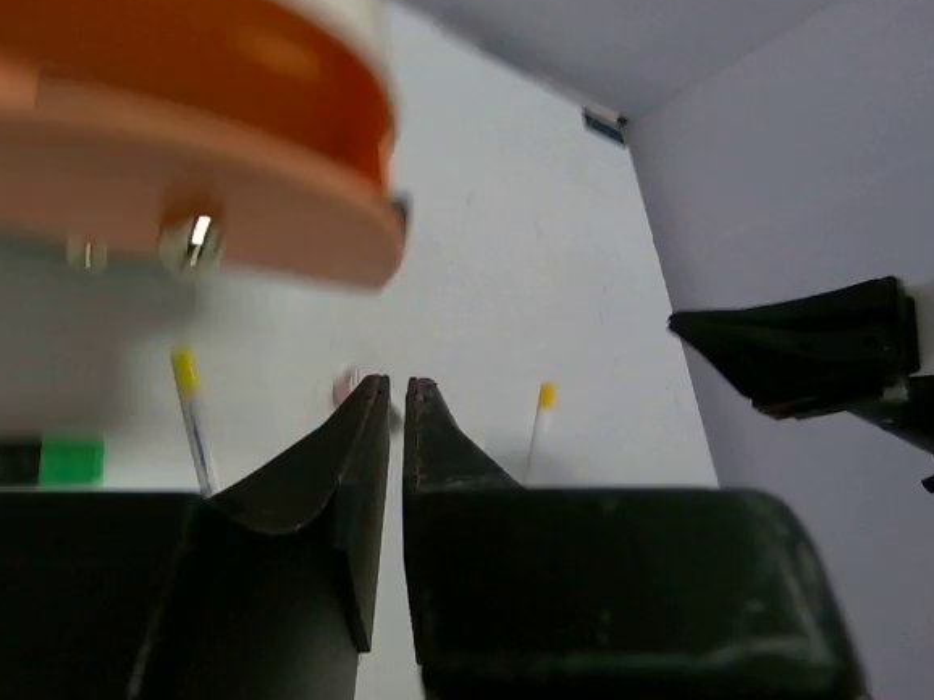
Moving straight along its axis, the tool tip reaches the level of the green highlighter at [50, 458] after 7.4 cm.
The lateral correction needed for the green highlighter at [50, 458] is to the left.
